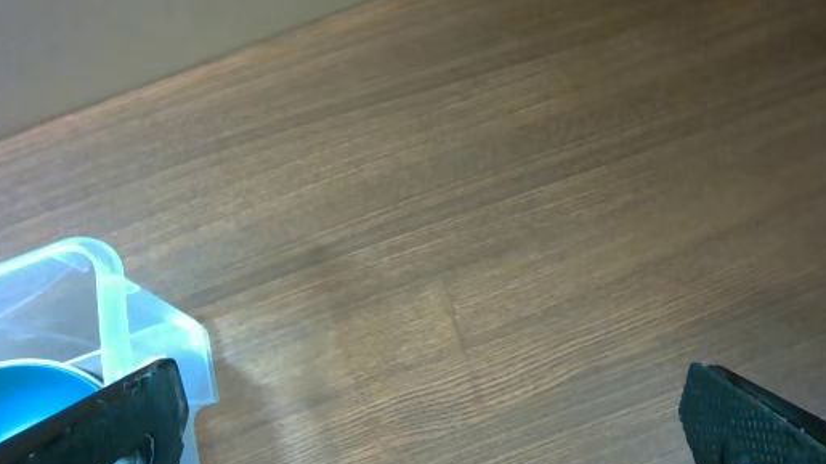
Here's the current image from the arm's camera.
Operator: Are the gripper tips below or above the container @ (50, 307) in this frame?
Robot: below
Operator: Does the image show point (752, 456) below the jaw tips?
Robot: yes
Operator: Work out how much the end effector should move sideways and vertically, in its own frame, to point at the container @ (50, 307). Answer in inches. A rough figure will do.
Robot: left by 10 and down by 5
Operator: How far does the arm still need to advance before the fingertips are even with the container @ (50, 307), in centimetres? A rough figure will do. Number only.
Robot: 19
